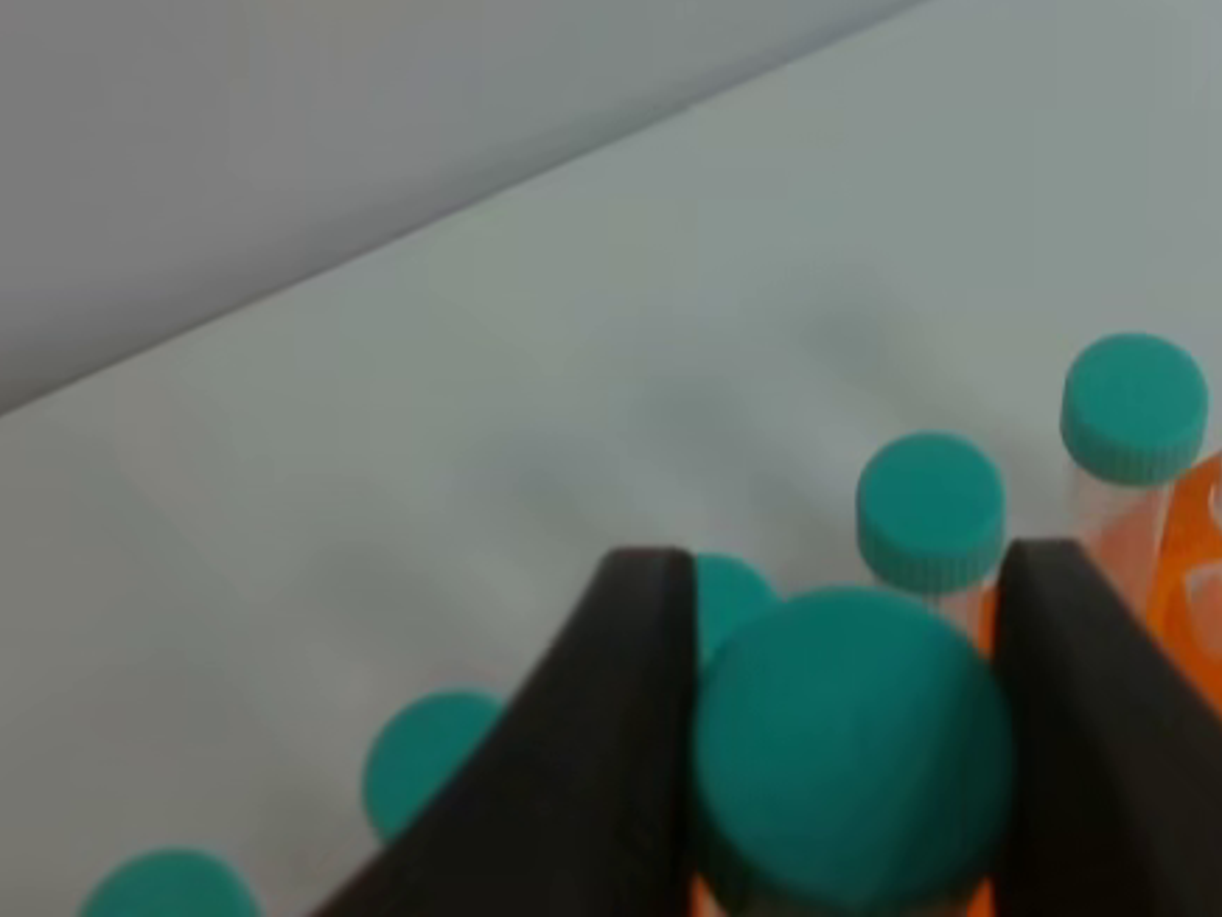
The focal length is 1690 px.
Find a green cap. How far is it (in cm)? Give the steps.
Location: (853, 722)
Opposite edges: (693, 752), (1013, 752)
Size in pixels = 1013 - 693 = 320 px
Actual size ≈ 2.0 cm
Depth = focal length * actual size / size in pixels = 1690 * 2.0 / 320 = 10.6 cm
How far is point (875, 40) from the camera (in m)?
0.453
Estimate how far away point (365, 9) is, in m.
0.366
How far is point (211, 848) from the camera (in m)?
0.311
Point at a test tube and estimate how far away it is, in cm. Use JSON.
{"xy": [1133, 396], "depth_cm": 23.7}
